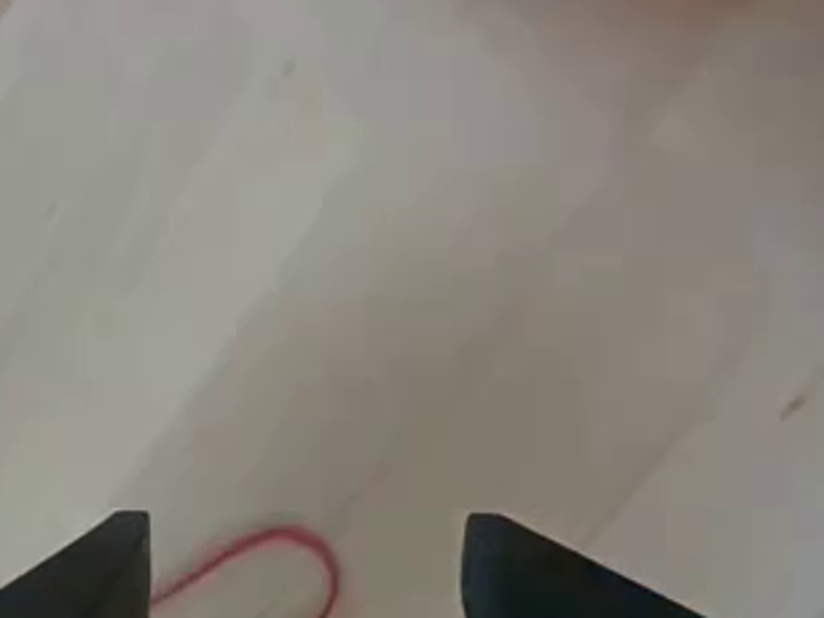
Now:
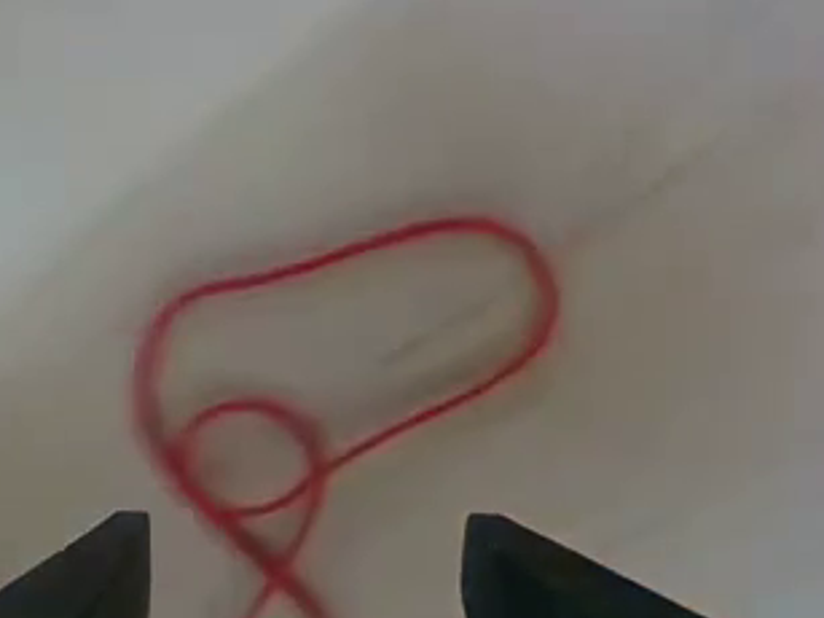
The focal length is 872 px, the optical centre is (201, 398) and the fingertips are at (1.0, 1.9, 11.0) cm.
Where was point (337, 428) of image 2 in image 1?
out of view
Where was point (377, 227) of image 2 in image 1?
[231, 539]
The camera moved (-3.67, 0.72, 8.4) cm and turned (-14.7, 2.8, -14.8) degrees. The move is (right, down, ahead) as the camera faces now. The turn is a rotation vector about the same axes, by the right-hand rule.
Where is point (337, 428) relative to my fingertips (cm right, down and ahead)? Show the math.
In image 1: out of view, so can't triangulate
Depth ≈ 14.8 cm
Right of the camera = (x - centre x) · depth / focal length = (337 - 201) · 14.8 / 872 = 2.3 cm
Down from the camera = (y - centre y) · depth / focal length = (428 - 398) · 14.8 / 872 = 0.5 cm
From the fingertips = (right, down, depth) - fingertips = (2.3, 0.5, 14.8) - (1.0, 1.9, 11.0) = (1.3, -1.4, 3.8) cm
Between the fingers? no
